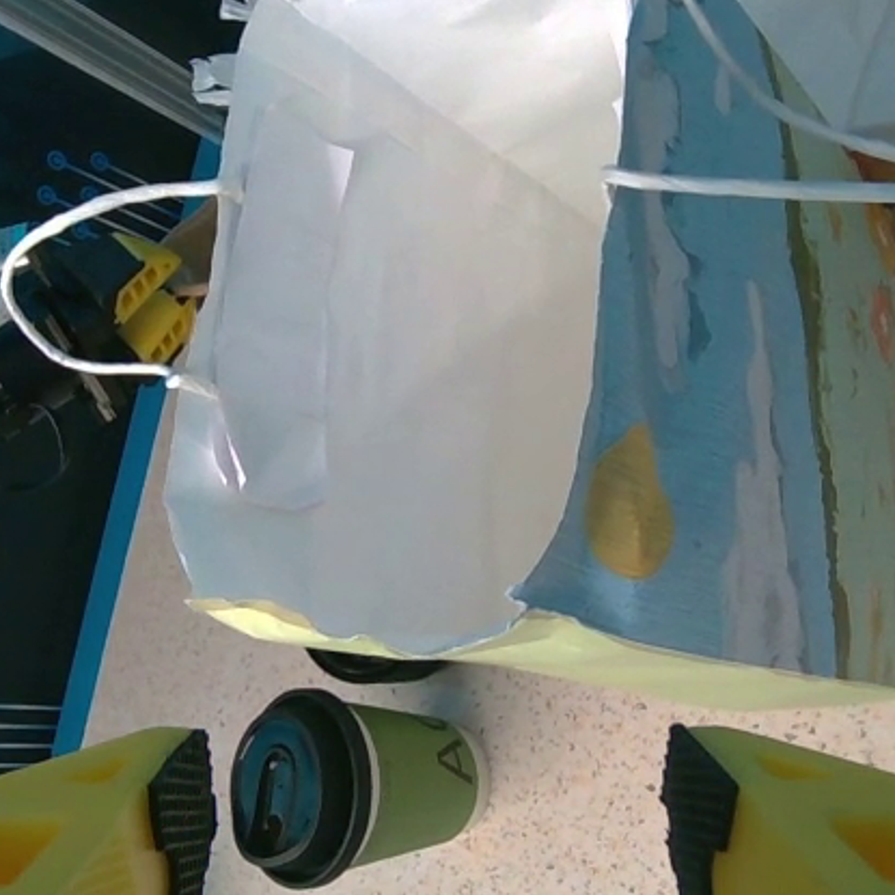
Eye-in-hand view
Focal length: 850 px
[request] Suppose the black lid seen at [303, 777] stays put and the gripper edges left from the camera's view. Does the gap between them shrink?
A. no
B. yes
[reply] B.
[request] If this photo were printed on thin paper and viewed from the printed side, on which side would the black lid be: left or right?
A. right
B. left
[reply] B.
